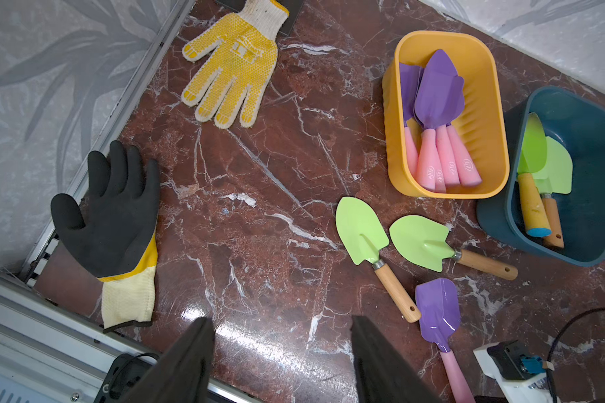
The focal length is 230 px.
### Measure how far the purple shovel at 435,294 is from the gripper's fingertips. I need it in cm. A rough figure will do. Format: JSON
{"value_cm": 36}

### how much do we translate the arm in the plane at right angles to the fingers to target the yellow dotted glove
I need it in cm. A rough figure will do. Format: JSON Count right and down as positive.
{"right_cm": -7, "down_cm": -10}

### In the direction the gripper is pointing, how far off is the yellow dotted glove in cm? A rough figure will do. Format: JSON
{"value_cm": 37}

